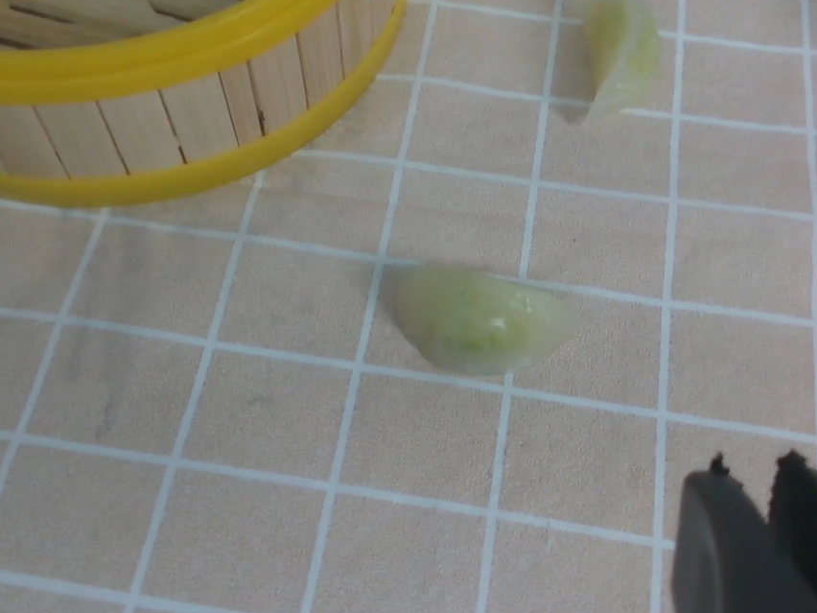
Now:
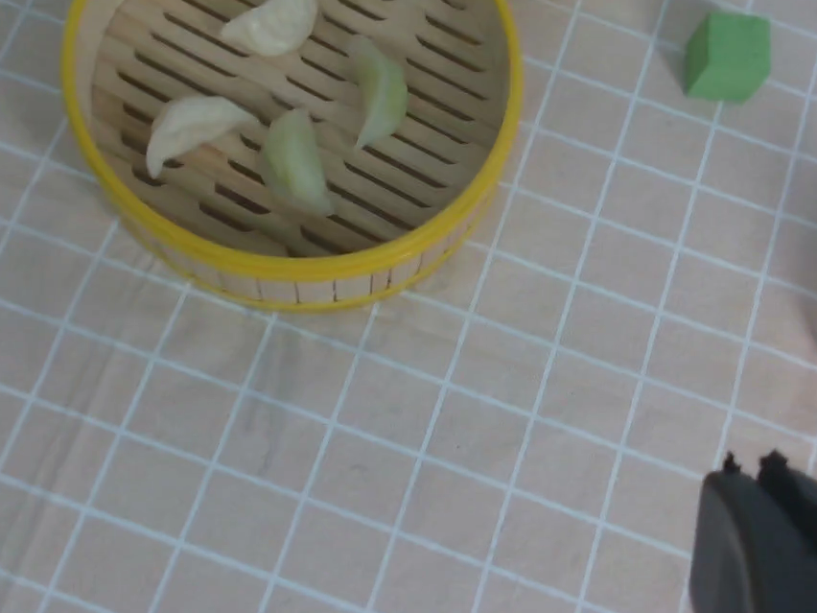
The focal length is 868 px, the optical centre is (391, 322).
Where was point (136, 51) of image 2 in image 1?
out of view
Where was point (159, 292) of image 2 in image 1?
out of view
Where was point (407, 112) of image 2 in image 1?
out of view
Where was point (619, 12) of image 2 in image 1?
out of view
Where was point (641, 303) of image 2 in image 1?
[646, 110]
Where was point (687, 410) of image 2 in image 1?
[751, 234]
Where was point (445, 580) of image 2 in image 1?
[427, 551]
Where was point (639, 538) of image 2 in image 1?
[731, 428]
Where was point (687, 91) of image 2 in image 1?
out of view
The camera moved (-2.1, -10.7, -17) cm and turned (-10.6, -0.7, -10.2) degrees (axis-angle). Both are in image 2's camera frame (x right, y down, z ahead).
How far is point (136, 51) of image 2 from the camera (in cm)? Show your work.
Match in image 1: out of view, so can't triangulate
Depth ≈ 46.5 cm
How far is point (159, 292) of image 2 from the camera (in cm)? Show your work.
Match in image 1: out of view, so can't triangulate
Depth ≈ 46.2 cm
